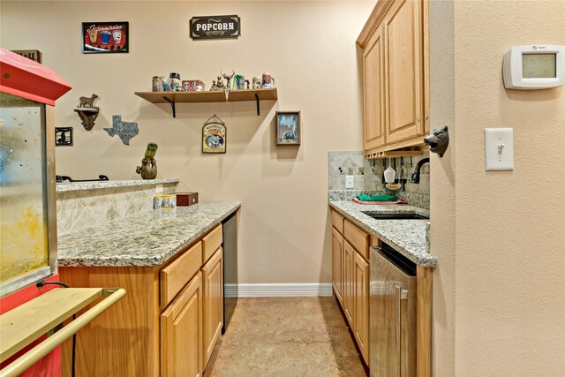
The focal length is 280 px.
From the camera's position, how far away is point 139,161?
8.90 ft

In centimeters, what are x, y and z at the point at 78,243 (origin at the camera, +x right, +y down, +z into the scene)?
(-83, 22, 114)

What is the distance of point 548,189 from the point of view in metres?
0.77

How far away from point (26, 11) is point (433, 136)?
3722 millimetres

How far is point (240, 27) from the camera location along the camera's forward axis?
105 inches

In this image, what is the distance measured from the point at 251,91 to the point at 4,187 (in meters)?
1.96

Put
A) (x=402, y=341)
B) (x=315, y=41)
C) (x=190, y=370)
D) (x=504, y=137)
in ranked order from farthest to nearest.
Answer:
(x=315, y=41) > (x=190, y=370) > (x=402, y=341) > (x=504, y=137)

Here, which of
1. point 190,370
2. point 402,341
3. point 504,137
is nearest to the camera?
point 504,137

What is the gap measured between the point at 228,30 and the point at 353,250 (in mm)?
2295

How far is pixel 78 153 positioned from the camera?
2715 millimetres

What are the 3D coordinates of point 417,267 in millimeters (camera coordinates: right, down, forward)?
(471, 278, 983)

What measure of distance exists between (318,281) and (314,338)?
29.7 inches

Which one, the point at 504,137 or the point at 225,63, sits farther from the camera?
the point at 225,63

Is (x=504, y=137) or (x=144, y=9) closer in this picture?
(x=504, y=137)

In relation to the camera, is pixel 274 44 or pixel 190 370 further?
pixel 274 44

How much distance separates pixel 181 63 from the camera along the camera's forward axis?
2.69 meters

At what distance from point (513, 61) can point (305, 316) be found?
2.09 meters

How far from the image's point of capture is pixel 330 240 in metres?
2.68

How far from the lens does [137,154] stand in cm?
271

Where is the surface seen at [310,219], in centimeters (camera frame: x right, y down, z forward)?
(27, 30, 269)

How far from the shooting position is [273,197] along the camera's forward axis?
2.70m

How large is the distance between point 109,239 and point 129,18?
2463 mm

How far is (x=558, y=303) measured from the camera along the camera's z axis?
78cm
